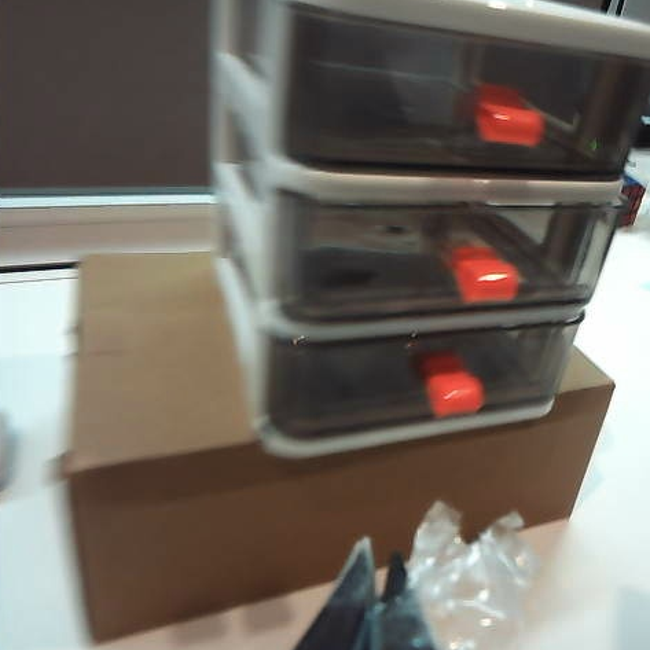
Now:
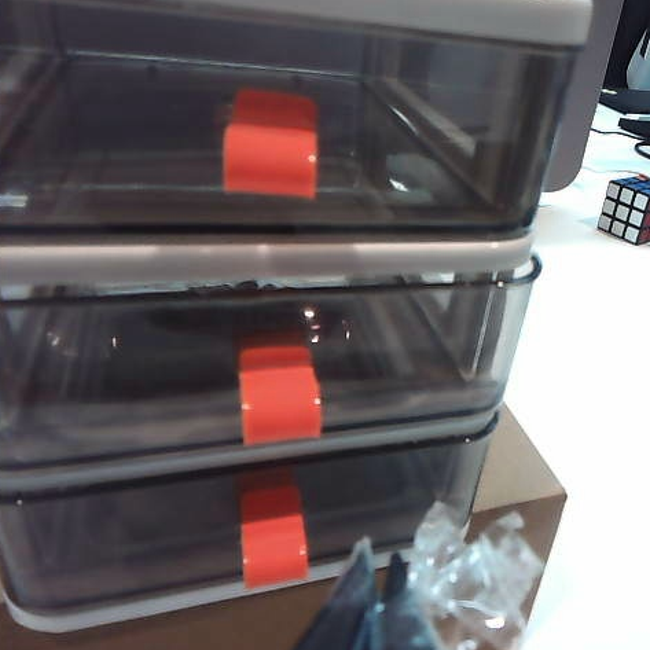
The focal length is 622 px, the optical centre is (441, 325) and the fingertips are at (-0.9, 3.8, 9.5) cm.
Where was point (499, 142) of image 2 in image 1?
[598, 122]
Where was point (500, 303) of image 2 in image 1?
[592, 229]
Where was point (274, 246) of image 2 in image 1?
[486, 179]
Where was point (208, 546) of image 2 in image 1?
[401, 398]
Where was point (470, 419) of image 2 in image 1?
[574, 308]
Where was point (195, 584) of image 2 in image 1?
[397, 423]
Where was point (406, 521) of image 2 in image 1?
[514, 391]
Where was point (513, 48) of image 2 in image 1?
[622, 62]
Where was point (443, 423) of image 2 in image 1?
[557, 309]
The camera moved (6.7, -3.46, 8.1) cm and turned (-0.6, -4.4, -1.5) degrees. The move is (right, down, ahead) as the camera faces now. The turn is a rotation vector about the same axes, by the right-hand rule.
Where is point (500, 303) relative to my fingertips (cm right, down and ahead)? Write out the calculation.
In image 1: (592, 229)
Lens distortion: small
Without the rotation = (592, 229) rotated by (0.6, 4.4, 1.5) degrees = (647, 225)
Parallax in x = 647 − 500 = 147 px
Pixels from centre = 647 − 441 = 206 px
Depth = (focal length × move right − pixels from centre × move ahead) / parallax = (622 × 6.7 − 206 × 8.1) / 147 = (4167.4 − 1668.6) / 147 = 2498.8 / 147 = 17.0 cm
Right of the camera = (x − centre x) × depth / focal length = (500 − 441) × 17.0 / 622 = 1.6 cm
Down from the camera = (y − centre y) × depth / focal length = (303 − 325) × 17.0 / 622 = -0.6 cm
From the fingertips = (right, down, depth) − fingertips = (1.6, -0.6, 17.0) − (-0.9, 3.8, 9.5) = (2.5, -4.4, 7.5) cm
Between the fingers? no
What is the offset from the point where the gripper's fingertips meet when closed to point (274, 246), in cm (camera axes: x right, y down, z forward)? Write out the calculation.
In image 1: (486, 179)
Lens distortion: small
Without the rotation = (486, 179) rotated by (0.6, 4.4, 1.5) degrees = (539, 173)
Parallax in x = 539 − 274 = 265 px
Pixels from centre = 539 − 441 = 98 px
Depth = (focal length × move right − pixels from centre × move ahead) / parallax = (622 × 6.7 − 98 × 8.1) / 265 = (4167.4 − 793.8) / 265 = 3373.6 / 265 = 12.7 cm
Right of the camera = (x − centre x) × depth / focal length = (274 − 441) × 12.7 / 622 = -3.4 cm
Down from the camera = (y − centre y) × depth / focal length = (246 − 325) × 12.7 / 622 = -1.6 cm
From the fingertips = (right, down, depth) − fingertips = (-3.4, -1.6, 12.7) − (-0.9, 3.8, 9.5) = (-2.5, -5.4, 3.2) cm
Between the fingers? no
